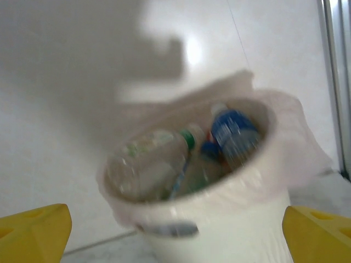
[request] Before grasping, in my camera's picture, do I need to go up or down to point straight at the bin at column 230, row 230?
[reply] Looks like down.
[request] from the fingertips, is the blue-labelled bottle at column 236, row 134 under 41 cm away
[reply] Yes.
[request] What advance is still needed to bring the fingertips level with the bin at column 230, row 230? Answer in cm.
[reply] It's 9.0 cm.
[request] State whether the bin at column 230, row 230 appears left or right of the gripper.
[reply] Right for the bin at column 230, row 230.
